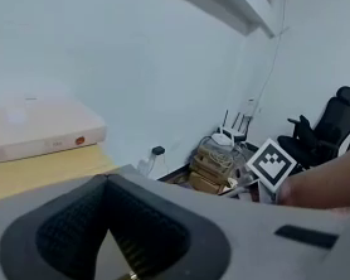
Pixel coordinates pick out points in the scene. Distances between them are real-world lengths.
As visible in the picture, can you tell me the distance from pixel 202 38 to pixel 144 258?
1.274 metres

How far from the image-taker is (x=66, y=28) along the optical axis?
472mm

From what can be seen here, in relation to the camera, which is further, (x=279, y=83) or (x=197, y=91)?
(x=279, y=83)

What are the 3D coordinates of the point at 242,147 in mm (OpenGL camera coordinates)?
(625, -88, -1890)

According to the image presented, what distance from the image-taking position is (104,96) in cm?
74.5

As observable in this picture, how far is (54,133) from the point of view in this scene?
398 mm

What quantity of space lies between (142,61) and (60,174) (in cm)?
64.1

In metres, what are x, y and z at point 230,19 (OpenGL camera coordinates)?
(0.490, 0.896, -1.357)

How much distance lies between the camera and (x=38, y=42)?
42.3 centimetres

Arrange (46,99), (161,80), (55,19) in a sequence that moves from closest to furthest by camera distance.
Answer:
(55,19) → (46,99) → (161,80)

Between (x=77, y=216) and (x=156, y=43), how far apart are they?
909 mm

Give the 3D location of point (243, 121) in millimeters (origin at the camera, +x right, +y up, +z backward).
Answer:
(708, 166, -2054)

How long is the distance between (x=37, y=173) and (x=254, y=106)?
2.505m

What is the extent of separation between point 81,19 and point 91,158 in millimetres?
467

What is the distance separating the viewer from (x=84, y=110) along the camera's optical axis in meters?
0.545

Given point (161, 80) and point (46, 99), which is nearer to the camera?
point (46, 99)

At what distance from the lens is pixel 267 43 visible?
2153 mm

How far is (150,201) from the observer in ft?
0.293

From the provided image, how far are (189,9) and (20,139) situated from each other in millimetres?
1039

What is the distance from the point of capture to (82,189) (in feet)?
0.298

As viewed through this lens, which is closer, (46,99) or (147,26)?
(46,99)

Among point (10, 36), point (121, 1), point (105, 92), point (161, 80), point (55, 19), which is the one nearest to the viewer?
point (10, 36)

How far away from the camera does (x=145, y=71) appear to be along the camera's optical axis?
0.871m
